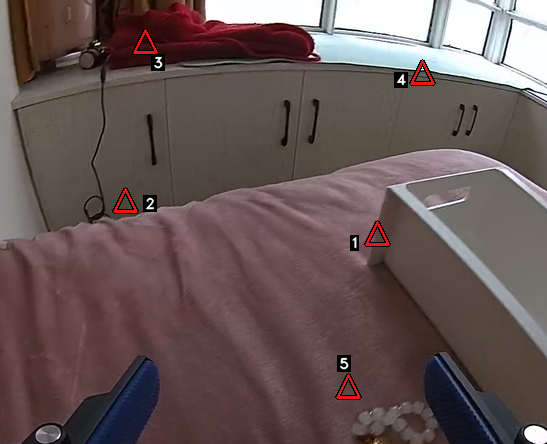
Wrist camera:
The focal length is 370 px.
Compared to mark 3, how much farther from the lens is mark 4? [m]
0.203

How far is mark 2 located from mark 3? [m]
0.418

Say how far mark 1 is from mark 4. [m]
0.910

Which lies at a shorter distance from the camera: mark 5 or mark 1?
mark 5

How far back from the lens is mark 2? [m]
0.897

